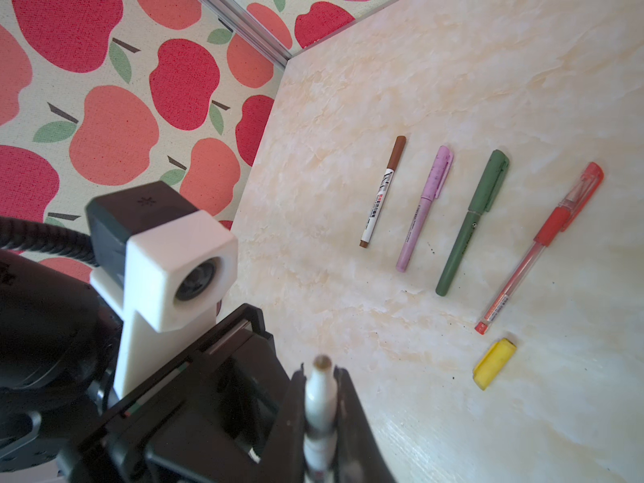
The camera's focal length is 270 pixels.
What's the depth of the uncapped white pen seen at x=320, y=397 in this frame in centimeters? 7.5 cm.
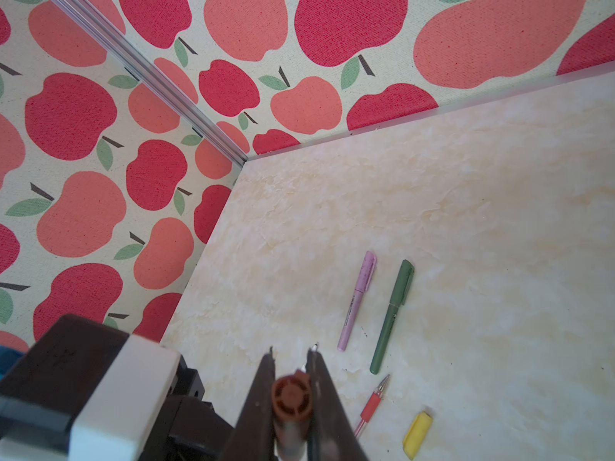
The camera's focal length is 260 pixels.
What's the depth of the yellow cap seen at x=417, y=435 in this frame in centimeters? 27.5 cm.
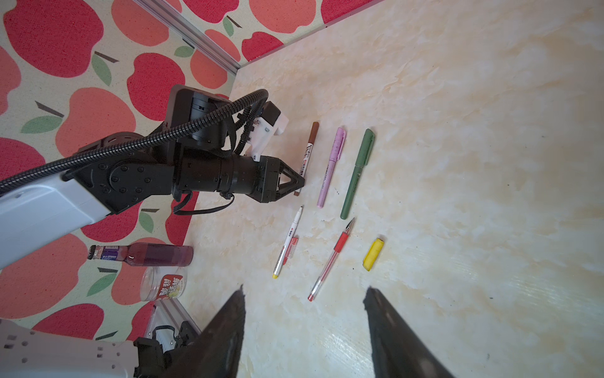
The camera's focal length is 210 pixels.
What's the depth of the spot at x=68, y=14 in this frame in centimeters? 49.4 cm.
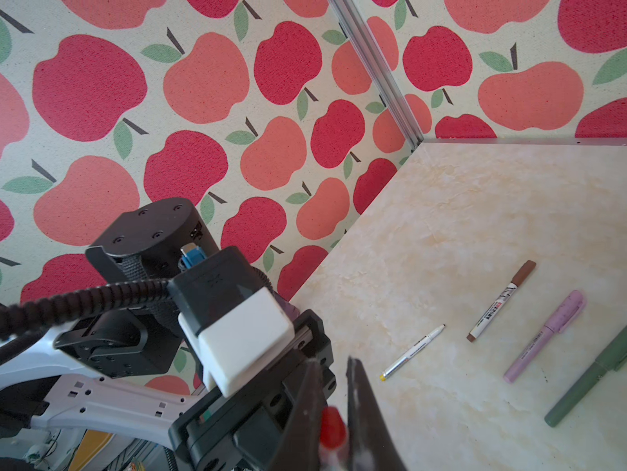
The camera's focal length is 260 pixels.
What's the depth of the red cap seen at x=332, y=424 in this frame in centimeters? 6.6 cm.
